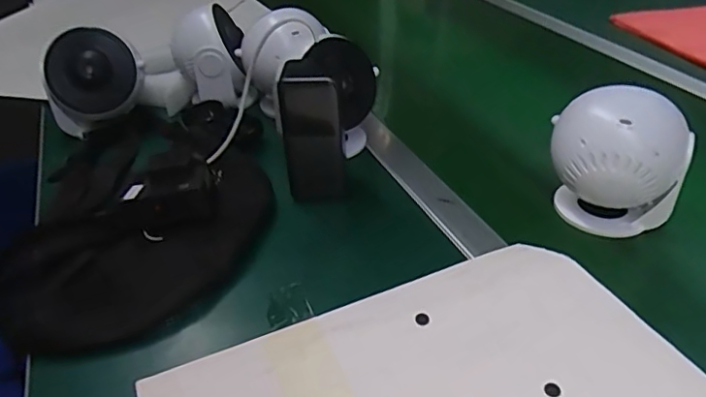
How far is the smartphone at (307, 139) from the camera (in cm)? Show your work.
Edge pixels: (304, 78), (320, 200)
True size across the line of sight ≈ 11.5 cm
Size in pixels = √((320 - 304)² + (200 - 78)²) = 123 px
Focal length ≈ 560 px
Depth = focal length · true size / size in pixels = 560 · 11.5 / 123 = 52.4 cm
